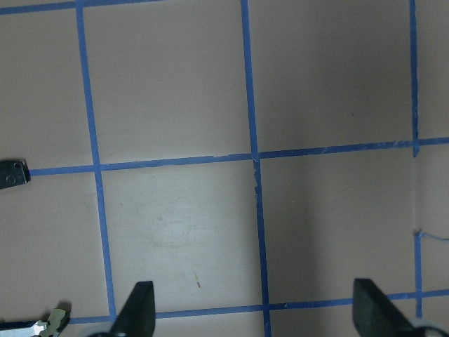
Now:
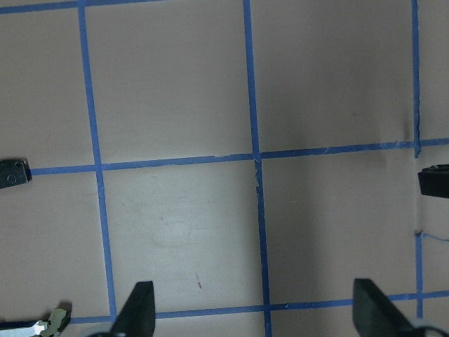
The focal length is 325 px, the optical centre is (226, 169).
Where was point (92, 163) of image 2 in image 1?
[91, 163]
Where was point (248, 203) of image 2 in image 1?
[247, 203]
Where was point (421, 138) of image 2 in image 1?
[420, 137]
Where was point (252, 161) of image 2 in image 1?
[251, 160]
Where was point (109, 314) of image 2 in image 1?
[108, 314]
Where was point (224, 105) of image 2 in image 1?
[223, 105]
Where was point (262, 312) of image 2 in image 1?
[261, 312]
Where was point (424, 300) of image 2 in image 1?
[423, 299]
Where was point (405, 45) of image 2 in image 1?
[403, 44]
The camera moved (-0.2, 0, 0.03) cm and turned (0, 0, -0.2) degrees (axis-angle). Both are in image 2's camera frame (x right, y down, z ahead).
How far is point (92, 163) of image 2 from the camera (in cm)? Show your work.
Same point in image 1: (91, 163)
Lens distortion: small
Without the rotation = (91, 163) rotated by (0, 0, 0.2) degrees = (91, 163)
Shift in x = 91 - 92 = -1 px, too small to triangulate
Estimated depth ≈ 49.5 cm
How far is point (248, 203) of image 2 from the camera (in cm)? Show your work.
Same point in image 1: (247, 203)
Lens distortion: small
Without the rotation = (247, 203) rotated by (0, 0, 0.2) degrees = (247, 203)
Shift in x = 247 - 248 = -1 px, too small to triangulate
Estimated depth ≈ 50.0 cm
